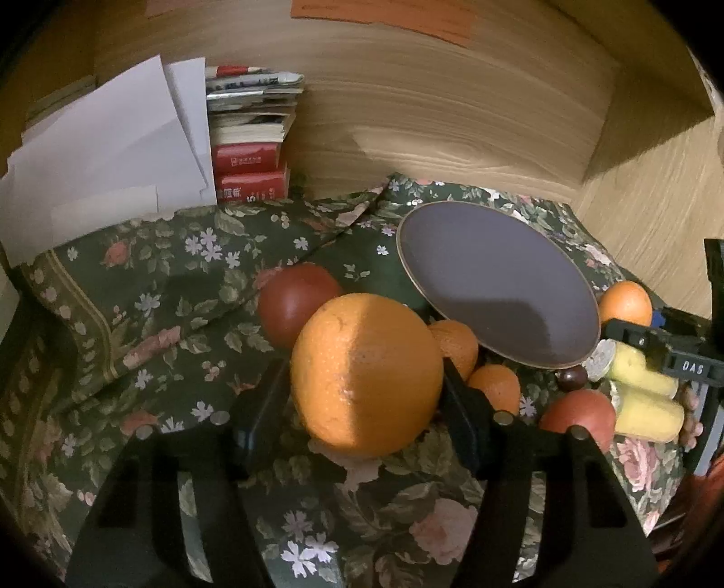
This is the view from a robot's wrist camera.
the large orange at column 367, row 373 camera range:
83 millimetres
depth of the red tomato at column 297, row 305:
133 millimetres
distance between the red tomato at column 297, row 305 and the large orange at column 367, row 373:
62 millimetres
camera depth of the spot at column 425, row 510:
93 millimetres
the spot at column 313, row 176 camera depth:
326 millimetres
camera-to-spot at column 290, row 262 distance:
192 millimetres
